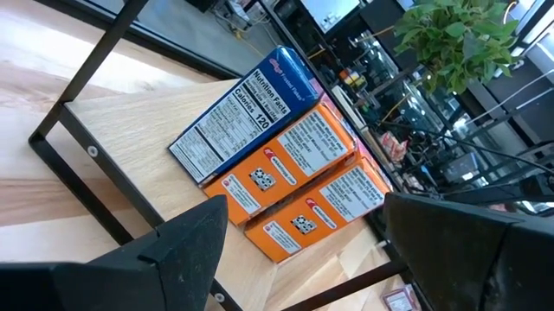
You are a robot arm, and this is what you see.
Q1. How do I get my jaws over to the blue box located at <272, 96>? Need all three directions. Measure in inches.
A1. 0.6 in left; 1.2 in up; 3.3 in forward

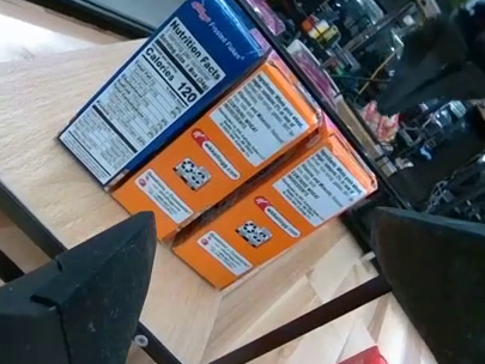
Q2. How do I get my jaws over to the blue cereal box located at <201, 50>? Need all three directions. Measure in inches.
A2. 0.9 in left; 1.6 in up; 3.4 in forward

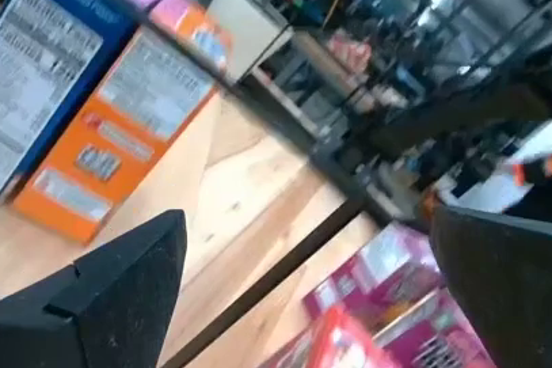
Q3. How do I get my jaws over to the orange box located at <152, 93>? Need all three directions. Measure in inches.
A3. 2.2 in left; 0.6 in up; 3.0 in forward

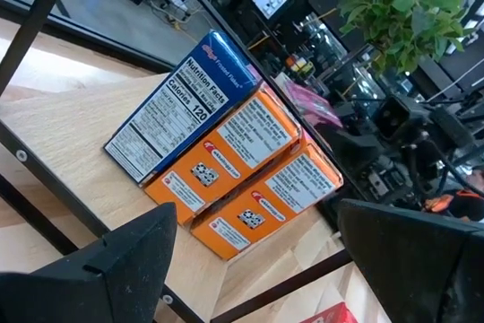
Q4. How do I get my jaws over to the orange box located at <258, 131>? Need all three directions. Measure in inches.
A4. 0.3 in right; 0.5 in up; 3.1 in forward

